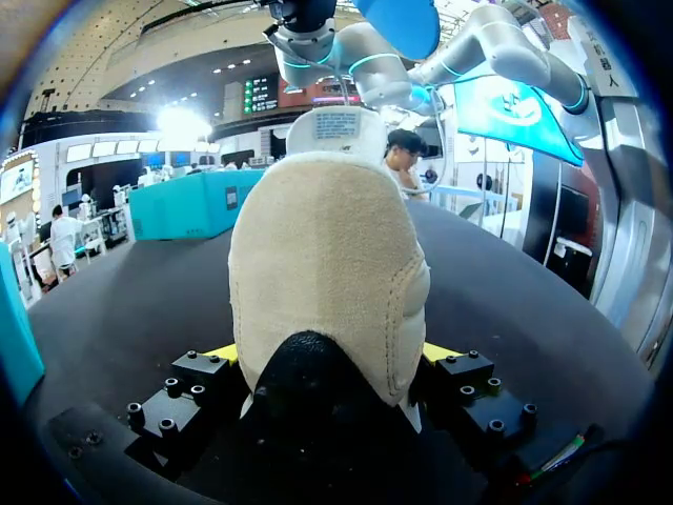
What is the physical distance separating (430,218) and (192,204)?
1.936 feet

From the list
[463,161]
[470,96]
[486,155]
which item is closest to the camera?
[470,96]

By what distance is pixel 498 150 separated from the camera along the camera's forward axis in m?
2.542

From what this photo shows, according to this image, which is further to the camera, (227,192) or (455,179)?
(455,179)

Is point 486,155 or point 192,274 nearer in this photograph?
point 192,274

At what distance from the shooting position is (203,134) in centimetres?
519.0

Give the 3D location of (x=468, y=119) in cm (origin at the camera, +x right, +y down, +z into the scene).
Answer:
(81.1, -83.6, 97.2)

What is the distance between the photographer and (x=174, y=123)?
4.060m

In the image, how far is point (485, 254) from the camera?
1.058 ft

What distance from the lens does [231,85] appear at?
4.653m

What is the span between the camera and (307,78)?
0.330m

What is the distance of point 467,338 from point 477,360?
0.344 ft

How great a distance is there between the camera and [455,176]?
167.35 inches

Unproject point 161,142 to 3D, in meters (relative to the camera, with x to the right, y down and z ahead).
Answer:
(-4.546, -3.023, 3.921)

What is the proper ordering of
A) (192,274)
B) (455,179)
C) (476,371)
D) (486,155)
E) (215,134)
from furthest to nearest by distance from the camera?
(215,134) > (455,179) > (486,155) > (192,274) > (476,371)

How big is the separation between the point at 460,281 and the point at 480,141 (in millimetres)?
4369

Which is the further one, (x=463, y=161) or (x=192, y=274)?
(x=463, y=161)

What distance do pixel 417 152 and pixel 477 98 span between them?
578 millimetres

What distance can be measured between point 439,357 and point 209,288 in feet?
0.784

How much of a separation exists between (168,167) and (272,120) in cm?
329.5

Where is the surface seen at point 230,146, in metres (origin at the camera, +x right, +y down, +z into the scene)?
(-3.218, -3.442, 5.761)

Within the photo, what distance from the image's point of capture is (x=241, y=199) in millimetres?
530

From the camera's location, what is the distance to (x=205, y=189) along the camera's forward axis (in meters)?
0.379
